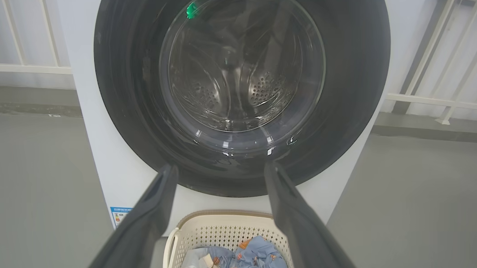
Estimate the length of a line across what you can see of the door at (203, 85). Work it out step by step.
Real span ≈ 46.5 cm
Edge pixels: (98, 85), (383, 85)
Span in the image = 383 - 98 = 285 px
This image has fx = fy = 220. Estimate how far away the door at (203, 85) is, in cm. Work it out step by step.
Depth = focal length * real span / span in the image = 220 * 46.5 / 285 = 35.9 cm
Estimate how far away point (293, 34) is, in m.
0.376
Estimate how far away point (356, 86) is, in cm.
37.0
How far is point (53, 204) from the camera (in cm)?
68.2
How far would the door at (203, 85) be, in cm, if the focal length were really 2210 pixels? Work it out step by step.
Depth = focal length * real span / span in the image = 2210 * 46.5 / 285 = 360.6 cm
